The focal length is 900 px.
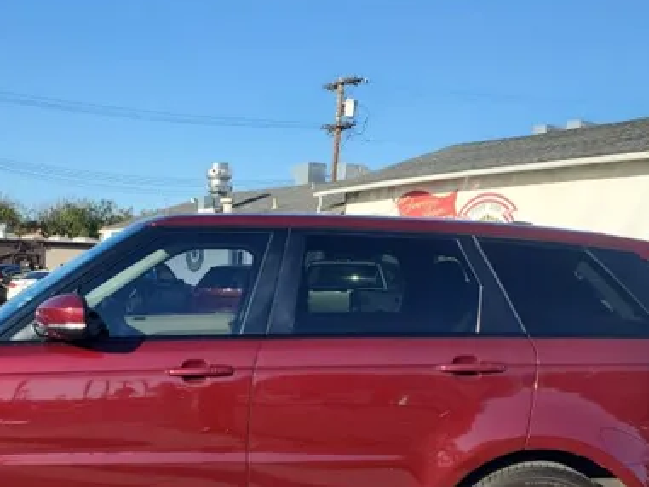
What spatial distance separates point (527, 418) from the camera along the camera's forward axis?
12.6 ft

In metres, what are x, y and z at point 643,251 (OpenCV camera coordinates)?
(1.47, 0.04, 4.42)

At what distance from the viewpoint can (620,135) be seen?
67.7 ft

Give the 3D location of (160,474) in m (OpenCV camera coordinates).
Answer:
(-0.66, 0.94, 3.56)

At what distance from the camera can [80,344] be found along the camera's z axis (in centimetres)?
360

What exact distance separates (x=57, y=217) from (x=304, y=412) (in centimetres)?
7066

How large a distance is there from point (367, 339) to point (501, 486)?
813 millimetres

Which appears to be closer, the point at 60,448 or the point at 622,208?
the point at 60,448

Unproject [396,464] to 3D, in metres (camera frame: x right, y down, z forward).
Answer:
(0.29, 0.91, 3.73)

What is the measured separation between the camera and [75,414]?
351 cm

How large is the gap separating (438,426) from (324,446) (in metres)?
0.48

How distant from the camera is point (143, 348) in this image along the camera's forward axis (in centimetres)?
365

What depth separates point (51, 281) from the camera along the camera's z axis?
3.84 m

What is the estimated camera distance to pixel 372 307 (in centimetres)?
397

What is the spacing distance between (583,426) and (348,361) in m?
1.02

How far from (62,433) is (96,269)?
0.73m

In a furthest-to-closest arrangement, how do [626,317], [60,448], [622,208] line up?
1. [622,208]
2. [626,317]
3. [60,448]

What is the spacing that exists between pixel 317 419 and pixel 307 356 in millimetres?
261

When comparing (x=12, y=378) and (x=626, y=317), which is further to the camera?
(x=626, y=317)

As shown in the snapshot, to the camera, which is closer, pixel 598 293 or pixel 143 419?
pixel 143 419

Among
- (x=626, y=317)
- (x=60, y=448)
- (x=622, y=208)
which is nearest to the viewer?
(x=60, y=448)

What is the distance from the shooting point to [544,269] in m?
4.21

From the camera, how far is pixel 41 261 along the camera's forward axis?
52.9 meters
